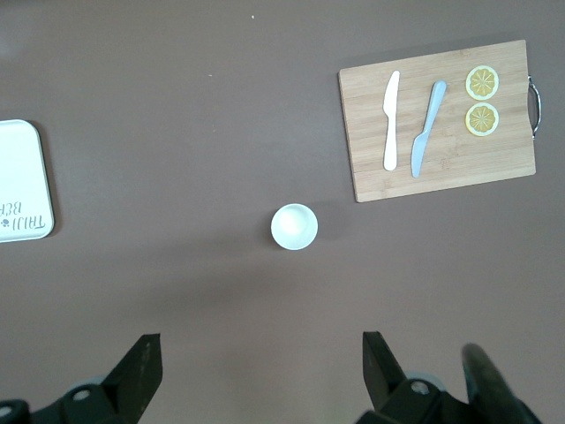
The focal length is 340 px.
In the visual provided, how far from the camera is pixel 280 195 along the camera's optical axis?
2.090 feet

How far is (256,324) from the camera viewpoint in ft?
2.171

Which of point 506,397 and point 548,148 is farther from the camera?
point 548,148

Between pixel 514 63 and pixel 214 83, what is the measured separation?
0.535 m

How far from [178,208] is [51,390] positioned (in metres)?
0.455

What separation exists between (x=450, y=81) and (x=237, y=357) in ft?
2.125

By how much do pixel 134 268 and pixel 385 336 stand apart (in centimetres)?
50.2

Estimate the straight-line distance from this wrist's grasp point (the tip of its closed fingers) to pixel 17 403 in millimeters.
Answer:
93

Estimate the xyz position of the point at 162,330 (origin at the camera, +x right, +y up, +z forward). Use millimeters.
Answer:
(-237, -229, 664)

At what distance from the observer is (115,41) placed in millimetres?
608

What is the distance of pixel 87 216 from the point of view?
0.641 metres

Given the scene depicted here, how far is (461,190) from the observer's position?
0.633 metres

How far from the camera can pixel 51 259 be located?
64.9 centimetres

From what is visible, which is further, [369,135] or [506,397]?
[369,135]

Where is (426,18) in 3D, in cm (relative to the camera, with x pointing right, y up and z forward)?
(25.3, 34.7, 60.2)

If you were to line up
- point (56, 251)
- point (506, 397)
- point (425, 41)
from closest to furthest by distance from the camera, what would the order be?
point (506, 397), point (425, 41), point (56, 251)

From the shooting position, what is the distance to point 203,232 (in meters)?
0.644

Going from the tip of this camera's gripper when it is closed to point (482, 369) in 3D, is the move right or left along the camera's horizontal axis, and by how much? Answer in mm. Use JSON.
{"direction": "right", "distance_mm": 80}

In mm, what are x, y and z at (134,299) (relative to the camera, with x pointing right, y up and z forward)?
(-290, -166, 657)

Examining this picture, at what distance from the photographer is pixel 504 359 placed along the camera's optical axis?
667 millimetres

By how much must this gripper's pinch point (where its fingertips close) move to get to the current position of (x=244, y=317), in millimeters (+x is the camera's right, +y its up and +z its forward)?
(-67, -142, 497)

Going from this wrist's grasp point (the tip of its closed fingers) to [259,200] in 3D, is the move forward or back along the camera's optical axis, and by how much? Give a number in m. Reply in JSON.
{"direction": "forward", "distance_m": 0.474}

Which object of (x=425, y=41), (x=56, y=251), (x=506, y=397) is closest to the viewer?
(x=506, y=397)

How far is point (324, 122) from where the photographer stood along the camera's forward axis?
2.042 ft

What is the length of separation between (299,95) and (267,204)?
0.206 metres

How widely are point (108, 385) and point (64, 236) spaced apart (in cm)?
64.1
